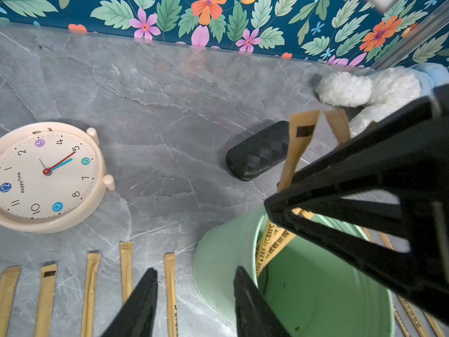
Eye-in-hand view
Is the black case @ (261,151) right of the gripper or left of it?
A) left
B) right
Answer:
B
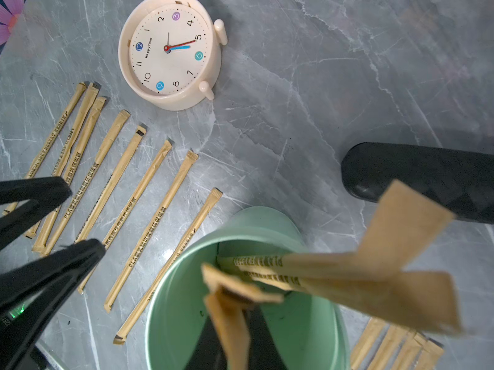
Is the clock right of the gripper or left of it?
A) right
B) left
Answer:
B
